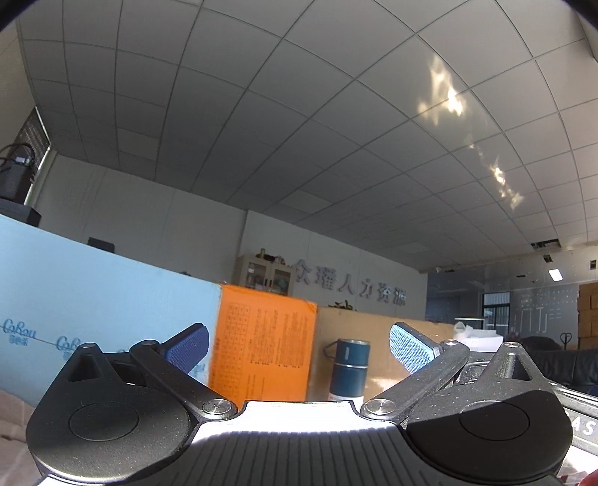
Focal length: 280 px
Measure the orange board seen at 261,348 to the dark blue vacuum bottle seen at 348,368, straight line. (in feet) Reply in plain English. My estimate is 0.5 ft.
Kindly provide the distance between the spot at 293,285 and the light blue board seen at 92,302. (in feet) Reply in plain English. approx 12.3 ft
Compare the depth of the spot at 445,269 and the light blue board seen at 92,302. Which is farther? Reply in plain English. The spot at 445,269 sits farther back.
How much depth separates the spot at 130,413 from the dark blue vacuum bottle seen at 348,368? (in feet) Reply in plain English. Estimated 1.3 ft.
Estimate depth: the orange board seen at 261,348. (in feet) Reply in plain English. The depth is 1.5 ft.
